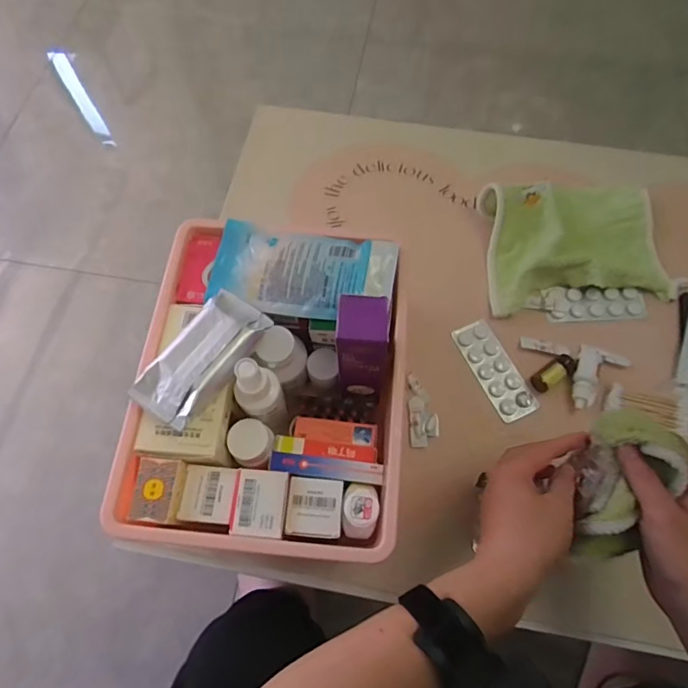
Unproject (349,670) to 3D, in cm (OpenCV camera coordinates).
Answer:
(0.3, 19.6, 29.3)

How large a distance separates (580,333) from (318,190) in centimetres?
37.6

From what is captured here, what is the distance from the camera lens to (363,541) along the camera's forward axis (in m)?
0.42

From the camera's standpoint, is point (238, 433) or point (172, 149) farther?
point (172, 149)

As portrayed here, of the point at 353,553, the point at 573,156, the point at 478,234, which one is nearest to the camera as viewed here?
the point at 353,553

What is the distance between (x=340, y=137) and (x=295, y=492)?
50.1 cm

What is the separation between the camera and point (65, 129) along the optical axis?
1236mm

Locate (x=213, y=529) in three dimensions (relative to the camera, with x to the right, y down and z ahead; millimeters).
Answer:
(-107, 152, 400)

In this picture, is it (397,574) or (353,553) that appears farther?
(397,574)

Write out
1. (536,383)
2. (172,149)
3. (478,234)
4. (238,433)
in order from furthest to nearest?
(172,149) > (478,234) > (536,383) > (238,433)

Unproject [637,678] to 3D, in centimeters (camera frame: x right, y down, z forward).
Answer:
(39.0, 44.5, 64.8)

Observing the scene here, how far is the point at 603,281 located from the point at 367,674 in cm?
49.2

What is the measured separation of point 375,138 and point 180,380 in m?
0.47

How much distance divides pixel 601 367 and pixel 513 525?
274mm

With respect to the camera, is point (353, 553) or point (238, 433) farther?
point (238, 433)

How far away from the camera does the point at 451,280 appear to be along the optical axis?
0.60 metres

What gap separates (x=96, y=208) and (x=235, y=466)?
2.914ft

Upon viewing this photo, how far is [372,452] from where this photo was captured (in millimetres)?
442

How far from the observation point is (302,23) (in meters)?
1.42

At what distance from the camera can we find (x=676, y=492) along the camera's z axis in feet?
1.14

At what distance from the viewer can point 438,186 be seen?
0.66m

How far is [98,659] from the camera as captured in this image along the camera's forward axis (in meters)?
0.75

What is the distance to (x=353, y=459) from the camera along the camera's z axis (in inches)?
17.22
